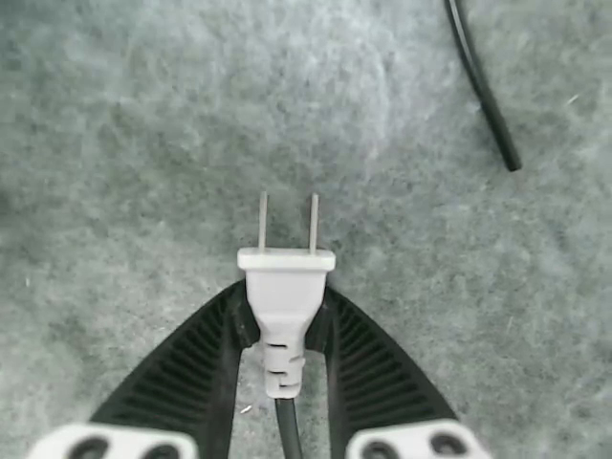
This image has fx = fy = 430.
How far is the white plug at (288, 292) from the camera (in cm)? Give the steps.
Real size ≈ 1.9 cm
Opposite edges: (249, 301), (324, 285)
Size in pixels = √((324 - 249)² + (301 - 285)²) = 77 px
Distance from the camera = focal length × real size / size in pixels = 430 × 1.9 / 77 = 10.6 cm
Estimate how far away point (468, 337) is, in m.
0.126
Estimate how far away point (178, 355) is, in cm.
9.3
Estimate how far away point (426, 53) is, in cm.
10.6
